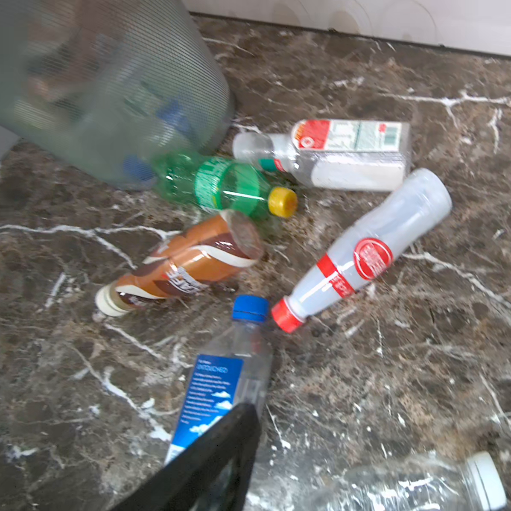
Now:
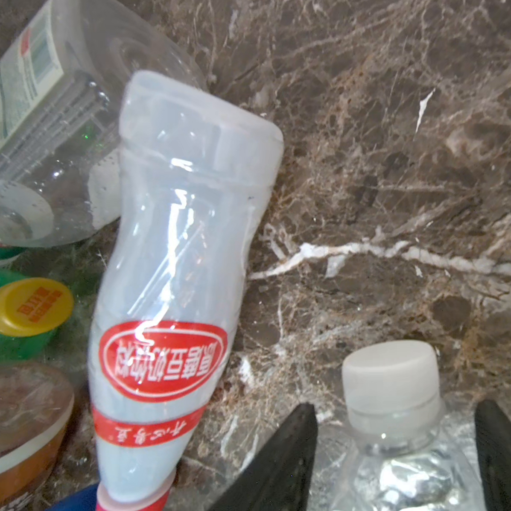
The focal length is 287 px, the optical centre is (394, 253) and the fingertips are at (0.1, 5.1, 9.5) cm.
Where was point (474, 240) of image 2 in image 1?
[498, 288]
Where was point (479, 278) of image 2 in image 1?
[495, 301]
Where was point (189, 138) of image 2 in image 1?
[432, 195]
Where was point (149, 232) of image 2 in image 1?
[398, 211]
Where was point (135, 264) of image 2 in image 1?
[387, 219]
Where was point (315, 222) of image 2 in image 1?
[436, 247]
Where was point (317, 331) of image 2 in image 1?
[417, 289]
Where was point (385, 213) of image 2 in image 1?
[468, 260]
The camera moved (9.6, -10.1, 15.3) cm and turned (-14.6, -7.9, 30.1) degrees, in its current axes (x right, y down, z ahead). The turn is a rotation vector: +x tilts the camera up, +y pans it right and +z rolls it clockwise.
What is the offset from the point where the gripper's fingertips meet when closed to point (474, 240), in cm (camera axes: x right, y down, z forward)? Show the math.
In image 1: (498, 288)
Lens distortion: small
Without the rotation = (498, 288) rotated by (14.6, 7.9, -30.1) degrees = (531, 144)
Shift in y = 144 - 240 = -96 px
Pixels from centre = 144 - 253 = -109 px
Depth = (focal length × move down - pixels from centre × move ahead) / shift = (287 × (-10.1) - (-109) × 15.3) / (-96) = (-2898.7 - (-1667.7)) / (-96) = -1231 / (-96) = 12.8 cm
Right of the camera = (x - centre x) × depth / focal length = (474 - 394) × 12.8 / 287 = 3.6 cm
Down from the camera = (y - centre y) × depth / focal length = (240 - 253) × 12.8 / 287 = -0.6 cm
Offset = (right, down, depth) - fingertips = (3.6, -0.6, 12.8) - (0.1, 5.1, 9.5) = (3.5, -5.7, 3.3) cm
Would the fingertips close on that exact spot? no
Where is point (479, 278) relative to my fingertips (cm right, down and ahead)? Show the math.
In image 1: (495, 301)
Lens distortion: small
Without the rotation = (495, 301) rotated by (14.6, 7.9, -30.1) degrees = (534, 159)
Shift in y = 159 - 278 = -119 px
Pixels from centre = 159 - 253 = -94 px
Depth = (focal length × move down - pixels from centre × move ahead) / shift = (287 × (-10.1) - (-94) × 15.3) / (-119) = (-2898.7 - (-1438.2)) / (-119) = -1460.5 / (-119) = 12.3 cm
Right of the camera = (x - centre x) × depth / focal length = (479 - 394) × 12.3 / 287 = 3.6 cm
Down from the camera = (y - centre y) × depth / focal length = (278 - 253) × 12.3 / 287 = 1.1 cm
Offset = (right, down, depth) - fingertips = (3.6, 1.1, 12.3) - (0.1, 5.1, 9.5) = (3.5, -4.0, 2.8) cm
Would the fingertips close on that exact spot? no
